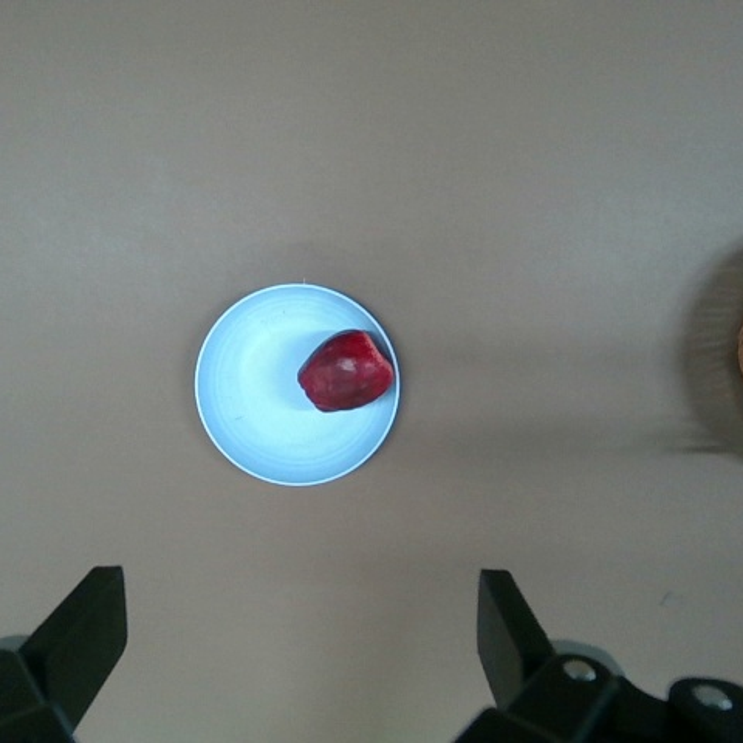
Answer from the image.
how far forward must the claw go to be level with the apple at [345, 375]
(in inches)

Approx. 14.8 in.

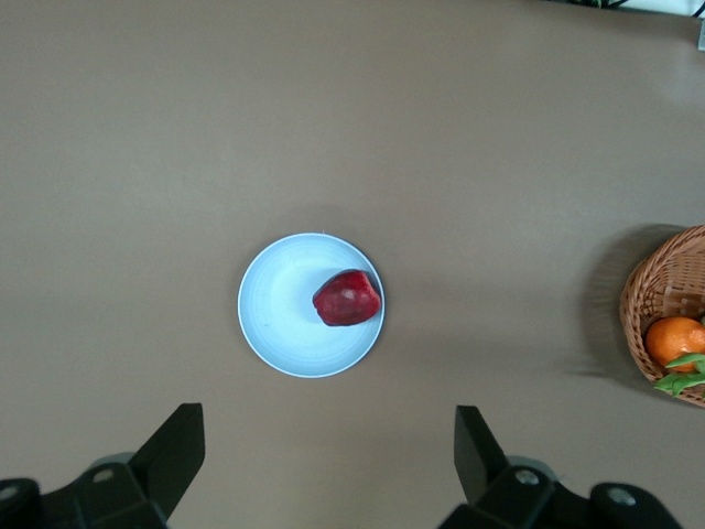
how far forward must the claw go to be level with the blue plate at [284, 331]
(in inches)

Approx. 16.9 in.

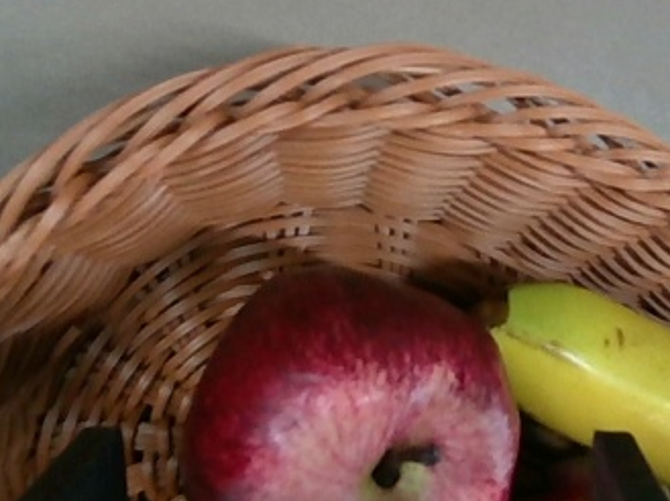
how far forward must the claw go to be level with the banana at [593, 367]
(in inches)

Approx. 1.2 in.

